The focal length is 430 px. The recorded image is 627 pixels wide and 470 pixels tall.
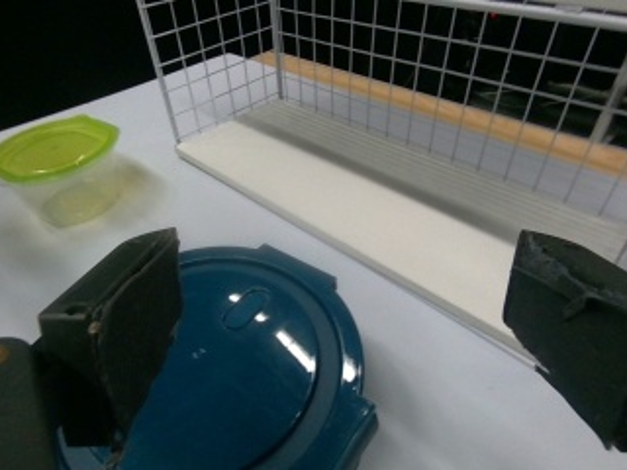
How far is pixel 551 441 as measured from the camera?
0.224 m

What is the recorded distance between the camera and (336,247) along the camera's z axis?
0.336 metres

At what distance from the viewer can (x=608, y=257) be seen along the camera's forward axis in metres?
0.305

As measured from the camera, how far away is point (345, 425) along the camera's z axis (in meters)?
0.165

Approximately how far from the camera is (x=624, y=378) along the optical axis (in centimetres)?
6.5

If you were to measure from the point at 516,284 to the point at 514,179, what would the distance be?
0.348 metres

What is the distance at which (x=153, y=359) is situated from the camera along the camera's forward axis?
0.266ft

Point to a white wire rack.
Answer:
(475, 147)

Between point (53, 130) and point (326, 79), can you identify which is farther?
point (326, 79)

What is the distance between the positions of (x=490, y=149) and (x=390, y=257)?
0.211 metres

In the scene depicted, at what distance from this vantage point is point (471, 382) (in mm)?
251

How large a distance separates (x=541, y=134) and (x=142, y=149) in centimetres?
44.4

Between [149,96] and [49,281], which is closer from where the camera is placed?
[49,281]

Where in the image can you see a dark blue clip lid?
(243, 390)

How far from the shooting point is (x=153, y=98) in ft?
1.906

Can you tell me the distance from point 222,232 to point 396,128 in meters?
0.244

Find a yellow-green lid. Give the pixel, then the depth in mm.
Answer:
[63,167], 332 mm

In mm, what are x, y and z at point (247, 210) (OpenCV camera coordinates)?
(-59, -22, 380)

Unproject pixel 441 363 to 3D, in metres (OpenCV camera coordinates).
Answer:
(0.078, 0.078, 0.261)

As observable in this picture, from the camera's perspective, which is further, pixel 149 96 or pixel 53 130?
pixel 149 96
